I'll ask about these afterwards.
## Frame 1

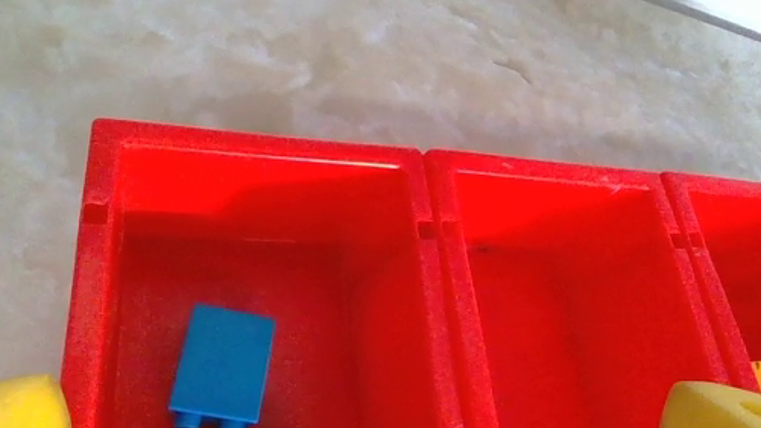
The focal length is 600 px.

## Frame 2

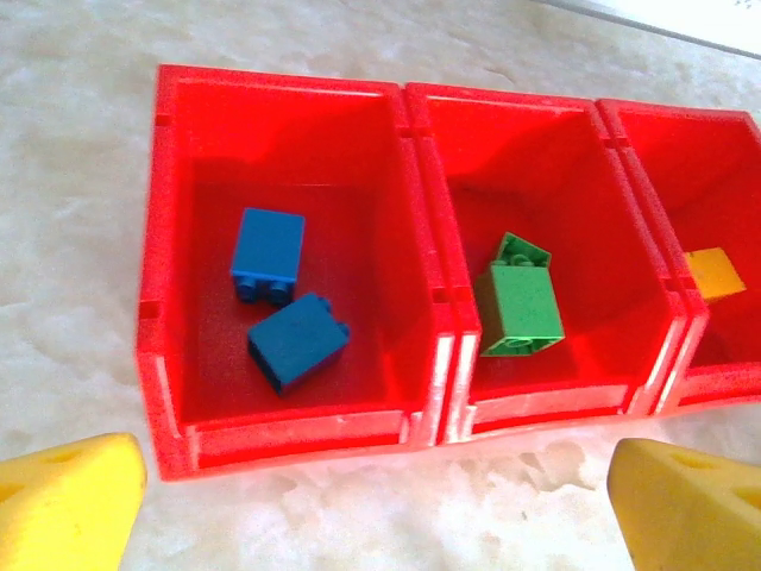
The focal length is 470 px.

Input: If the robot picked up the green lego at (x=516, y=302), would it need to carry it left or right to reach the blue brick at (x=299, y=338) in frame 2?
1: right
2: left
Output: 2
